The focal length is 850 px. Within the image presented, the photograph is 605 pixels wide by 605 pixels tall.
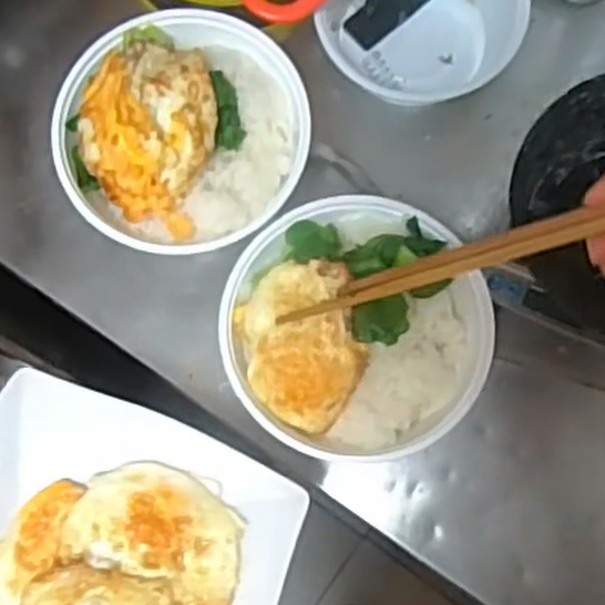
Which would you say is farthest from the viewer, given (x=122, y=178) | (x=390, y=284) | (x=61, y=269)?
(x=61, y=269)

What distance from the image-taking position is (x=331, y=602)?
133.6 cm

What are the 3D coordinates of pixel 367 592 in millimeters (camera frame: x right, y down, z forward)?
(104, 463, 1336)

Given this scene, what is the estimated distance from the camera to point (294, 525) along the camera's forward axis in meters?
0.491

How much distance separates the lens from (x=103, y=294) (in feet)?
2.053

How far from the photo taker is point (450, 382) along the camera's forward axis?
0.553m

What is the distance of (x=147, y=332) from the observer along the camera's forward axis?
24.38 inches

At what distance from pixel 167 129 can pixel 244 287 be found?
0.363 feet

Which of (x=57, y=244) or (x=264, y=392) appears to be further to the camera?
(x=57, y=244)

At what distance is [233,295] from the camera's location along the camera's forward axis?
539mm

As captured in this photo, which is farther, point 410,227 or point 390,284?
point 410,227

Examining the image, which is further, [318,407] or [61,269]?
[61,269]

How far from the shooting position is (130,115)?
53.7 centimetres

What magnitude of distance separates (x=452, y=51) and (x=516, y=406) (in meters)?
0.266

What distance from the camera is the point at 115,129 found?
538mm

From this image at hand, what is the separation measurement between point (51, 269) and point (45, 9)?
221 mm

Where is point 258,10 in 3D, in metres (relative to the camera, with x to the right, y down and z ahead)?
(-0.031, -0.200, 0.598)

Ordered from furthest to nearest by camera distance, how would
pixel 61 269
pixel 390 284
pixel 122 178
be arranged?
pixel 61 269 → pixel 122 178 → pixel 390 284

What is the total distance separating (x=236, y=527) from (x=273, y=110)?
28.0 cm

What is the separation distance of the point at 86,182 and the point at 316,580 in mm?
948

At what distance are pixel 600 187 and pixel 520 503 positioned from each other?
0.821ft

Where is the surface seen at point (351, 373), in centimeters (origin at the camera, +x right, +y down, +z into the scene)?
(2.9, 4.3, 50.9)

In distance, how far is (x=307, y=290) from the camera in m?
0.504
